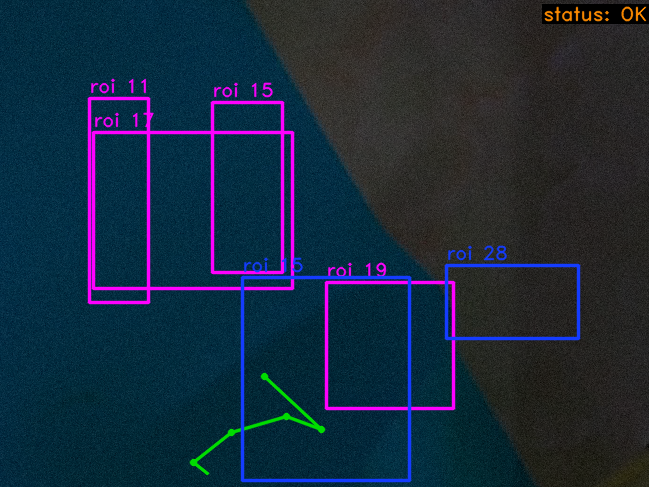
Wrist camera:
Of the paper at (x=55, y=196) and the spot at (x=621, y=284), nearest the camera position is the paper at (x=55, y=196).
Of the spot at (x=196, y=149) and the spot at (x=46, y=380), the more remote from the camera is the spot at (x=196, y=149).
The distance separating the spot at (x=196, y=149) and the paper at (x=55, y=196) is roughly 2.9 centimeters.
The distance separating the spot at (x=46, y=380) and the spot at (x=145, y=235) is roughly 3.1 centimeters.
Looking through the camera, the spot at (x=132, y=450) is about 12.5 centimeters away.
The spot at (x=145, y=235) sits 13.8 centimeters from the camera.
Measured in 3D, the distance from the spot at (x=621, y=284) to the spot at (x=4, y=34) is 15.0 centimeters.
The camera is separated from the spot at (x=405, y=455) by 14.5 centimeters.
